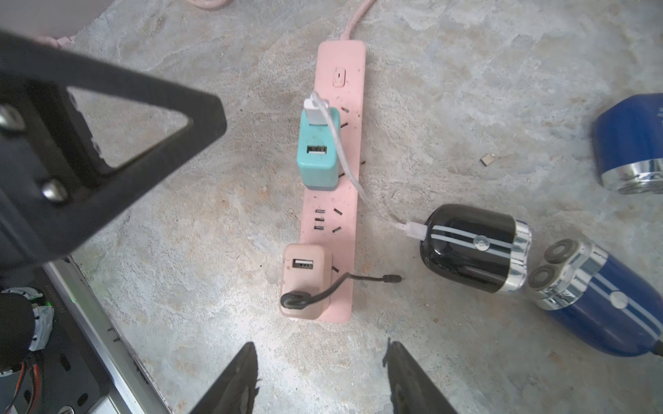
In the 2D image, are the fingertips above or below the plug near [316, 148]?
In the 2D image, the fingertips are below the plug near [316, 148].
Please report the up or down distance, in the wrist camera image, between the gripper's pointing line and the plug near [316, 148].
In the gripper frame, the vertical correction needed to align with the plug near [316, 148] is 2.2 in up.
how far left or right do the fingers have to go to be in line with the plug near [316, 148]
Laterally, the plug near [316, 148] lies away from the gripper tips by 0.2 in left.
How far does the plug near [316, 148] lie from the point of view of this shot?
Seen from the camera, the plug near [316, 148] lies at a depth of 6.4 in.
